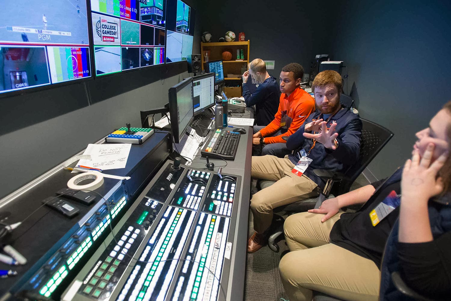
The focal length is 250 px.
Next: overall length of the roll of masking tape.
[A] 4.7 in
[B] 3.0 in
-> [A]
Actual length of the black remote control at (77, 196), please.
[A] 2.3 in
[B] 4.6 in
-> [B]
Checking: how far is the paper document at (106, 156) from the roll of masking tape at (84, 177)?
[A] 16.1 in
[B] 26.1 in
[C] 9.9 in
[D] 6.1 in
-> [D]
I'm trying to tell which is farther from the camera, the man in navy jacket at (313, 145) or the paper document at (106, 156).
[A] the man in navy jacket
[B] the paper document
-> [A]
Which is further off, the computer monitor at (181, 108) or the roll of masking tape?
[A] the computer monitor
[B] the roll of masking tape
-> [A]
